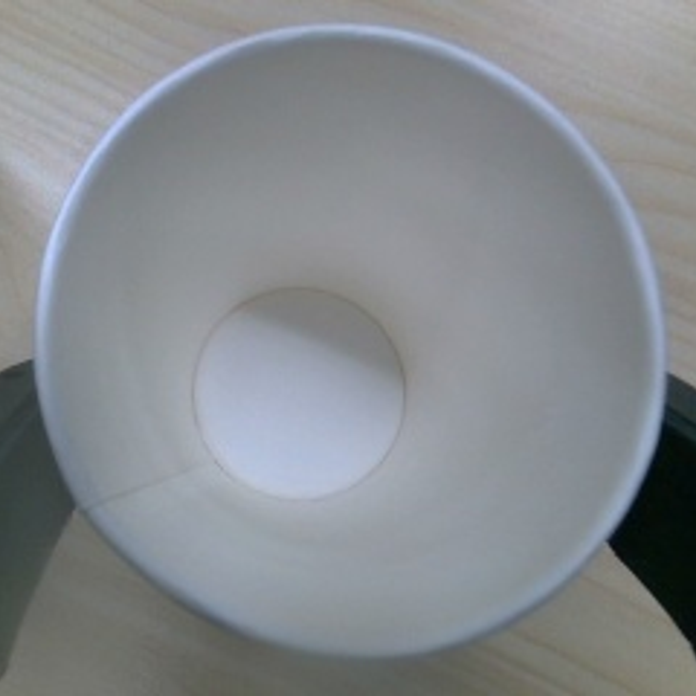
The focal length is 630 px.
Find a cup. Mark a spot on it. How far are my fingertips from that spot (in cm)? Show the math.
Where the fingertips would meet: at (315, 384), depth ≈ 11.2 cm
Cup: at (349, 320), depth ≈ 16.1 cm
Forward = object depth − fingertip depth = 16.1 − 11.2 = 4.9 cm
Right of the fingertips ≈ 1.2 cm
Down from the fingertips ≈ -1.3 cm
Straight-line distance = √(forward² + right² + down²) = √(4.9² + 1.2² + (-1.3)²) = 5.2 cm
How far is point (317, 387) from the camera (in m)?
0.158
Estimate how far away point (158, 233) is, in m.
0.106
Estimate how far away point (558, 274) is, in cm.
8.1
